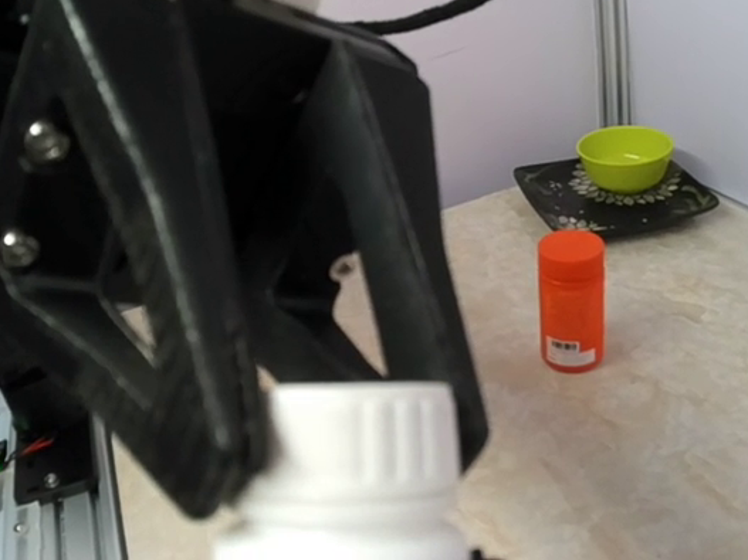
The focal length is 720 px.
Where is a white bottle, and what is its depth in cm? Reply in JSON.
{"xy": [358, 482], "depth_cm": 7.7}
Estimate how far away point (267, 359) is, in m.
0.146
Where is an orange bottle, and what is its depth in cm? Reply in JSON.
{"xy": [572, 255], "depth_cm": 52.7}
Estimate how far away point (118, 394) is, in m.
0.093
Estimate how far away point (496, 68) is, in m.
0.902
